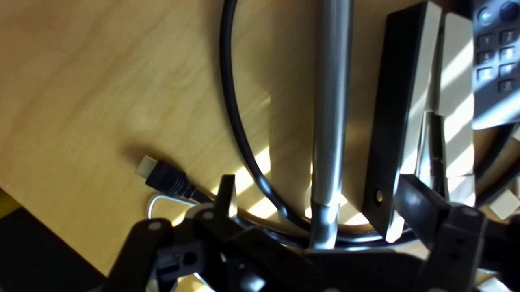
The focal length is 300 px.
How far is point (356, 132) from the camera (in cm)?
21.1
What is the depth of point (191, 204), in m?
0.217
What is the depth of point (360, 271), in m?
0.088
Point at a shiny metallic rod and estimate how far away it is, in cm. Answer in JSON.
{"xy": [334, 21], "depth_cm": 16.3}
